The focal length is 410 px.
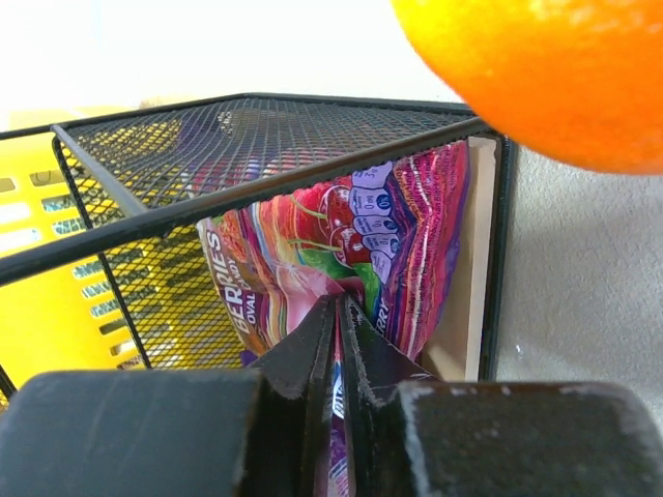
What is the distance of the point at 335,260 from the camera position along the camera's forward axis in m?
0.122

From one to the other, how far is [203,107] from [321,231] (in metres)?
0.099

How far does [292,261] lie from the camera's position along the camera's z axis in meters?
0.133

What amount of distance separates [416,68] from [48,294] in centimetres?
23.7

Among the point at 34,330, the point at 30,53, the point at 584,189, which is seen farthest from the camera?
the point at 30,53

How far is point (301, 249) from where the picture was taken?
0.127 meters

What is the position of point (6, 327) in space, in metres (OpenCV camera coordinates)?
(-0.188, 0.041, 0.227)

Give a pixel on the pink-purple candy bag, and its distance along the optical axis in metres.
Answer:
(312, 250), 0.125 metres

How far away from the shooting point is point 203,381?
0.128 ft

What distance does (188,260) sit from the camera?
0.289 meters

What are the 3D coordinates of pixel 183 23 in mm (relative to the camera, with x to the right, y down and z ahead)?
(-100, -149, 259)

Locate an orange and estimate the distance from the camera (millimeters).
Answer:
[518,72], 41 millimeters

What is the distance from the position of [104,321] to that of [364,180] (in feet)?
0.740

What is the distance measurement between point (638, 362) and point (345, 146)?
9.4 cm

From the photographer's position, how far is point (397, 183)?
0.336 feet

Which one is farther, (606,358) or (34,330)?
(34,330)

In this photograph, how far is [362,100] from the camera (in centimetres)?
14.8

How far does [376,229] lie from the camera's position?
109 millimetres

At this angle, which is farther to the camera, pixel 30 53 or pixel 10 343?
pixel 30 53
